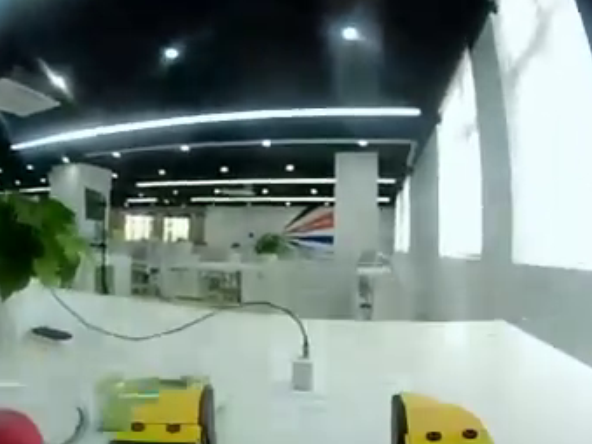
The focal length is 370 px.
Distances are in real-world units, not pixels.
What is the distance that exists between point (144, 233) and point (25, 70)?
2.977 m

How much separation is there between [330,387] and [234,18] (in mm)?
2994

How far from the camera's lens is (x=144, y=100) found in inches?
158.58

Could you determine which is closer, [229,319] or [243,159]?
[229,319]

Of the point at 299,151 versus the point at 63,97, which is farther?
the point at 299,151

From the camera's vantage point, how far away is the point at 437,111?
4163 mm

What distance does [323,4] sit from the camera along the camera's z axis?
8.392ft

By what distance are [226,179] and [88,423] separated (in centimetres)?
531.1

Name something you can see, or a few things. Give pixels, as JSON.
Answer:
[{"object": "container", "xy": [6, 427]}]

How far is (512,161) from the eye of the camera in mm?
1934

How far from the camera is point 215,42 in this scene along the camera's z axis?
3052 millimetres

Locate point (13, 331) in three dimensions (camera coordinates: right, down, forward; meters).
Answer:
(-0.611, 0.231, 0.595)

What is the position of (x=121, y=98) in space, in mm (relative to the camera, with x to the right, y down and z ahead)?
(-2126, -1472, 3931)

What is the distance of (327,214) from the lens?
5513mm

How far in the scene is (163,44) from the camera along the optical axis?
302.7 cm

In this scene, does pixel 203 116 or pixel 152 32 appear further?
pixel 203 116

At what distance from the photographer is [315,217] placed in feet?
17.958

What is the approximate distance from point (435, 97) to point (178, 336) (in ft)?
12.941
